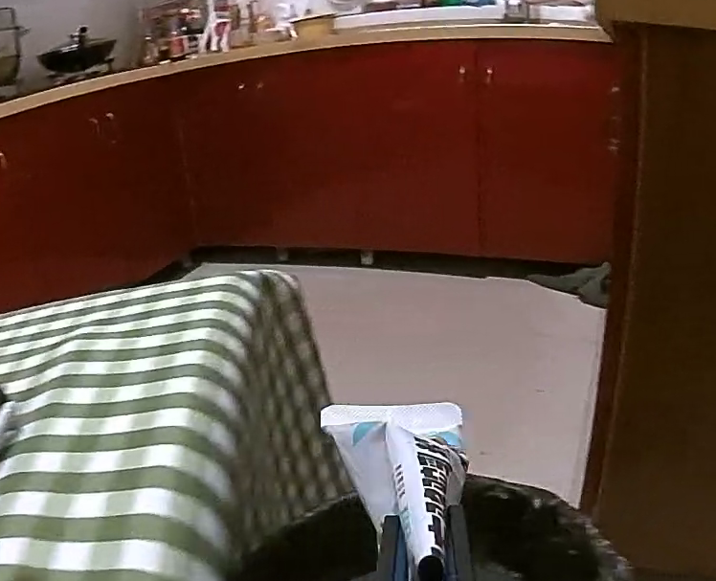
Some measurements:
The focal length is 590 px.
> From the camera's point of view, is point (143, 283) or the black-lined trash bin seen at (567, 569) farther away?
point (143, 283)
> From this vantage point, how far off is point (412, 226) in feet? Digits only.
6.0
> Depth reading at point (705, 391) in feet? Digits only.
1.8
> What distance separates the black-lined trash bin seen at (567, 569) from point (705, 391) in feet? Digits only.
1.2
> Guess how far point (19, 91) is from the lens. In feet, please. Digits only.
5.4
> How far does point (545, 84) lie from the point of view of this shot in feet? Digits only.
4.9
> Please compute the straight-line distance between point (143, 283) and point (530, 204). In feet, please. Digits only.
4.2
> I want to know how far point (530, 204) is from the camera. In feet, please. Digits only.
5.4
